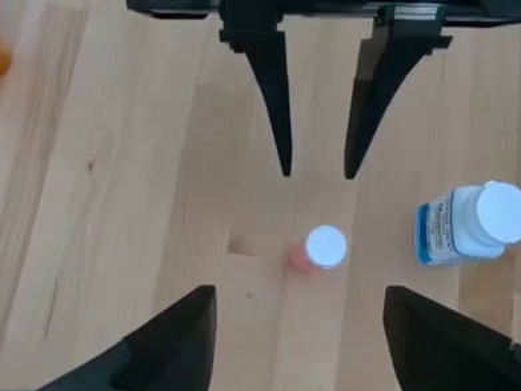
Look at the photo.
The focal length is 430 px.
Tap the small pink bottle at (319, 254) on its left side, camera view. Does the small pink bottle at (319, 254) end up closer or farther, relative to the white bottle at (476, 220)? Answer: closer
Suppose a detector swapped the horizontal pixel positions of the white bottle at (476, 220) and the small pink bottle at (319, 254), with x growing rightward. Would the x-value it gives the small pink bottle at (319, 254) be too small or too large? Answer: too large
